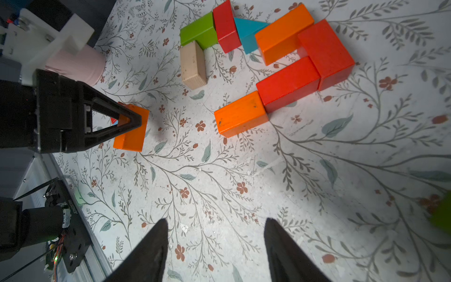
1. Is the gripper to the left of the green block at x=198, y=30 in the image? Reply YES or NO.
NO.
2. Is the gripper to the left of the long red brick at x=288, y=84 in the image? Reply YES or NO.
YES.
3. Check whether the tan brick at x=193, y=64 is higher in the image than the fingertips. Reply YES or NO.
YES.
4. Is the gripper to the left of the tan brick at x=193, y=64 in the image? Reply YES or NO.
NO.
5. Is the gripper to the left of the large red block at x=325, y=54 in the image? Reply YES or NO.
YES.
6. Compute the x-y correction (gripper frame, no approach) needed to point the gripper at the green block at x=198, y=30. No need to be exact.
Left: 1 inch, then up: 5 inches.
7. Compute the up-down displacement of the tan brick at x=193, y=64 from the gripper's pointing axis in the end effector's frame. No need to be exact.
Up: 3 inches.
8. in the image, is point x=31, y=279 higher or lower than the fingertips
Point x=31, y=279 is lower in the image.
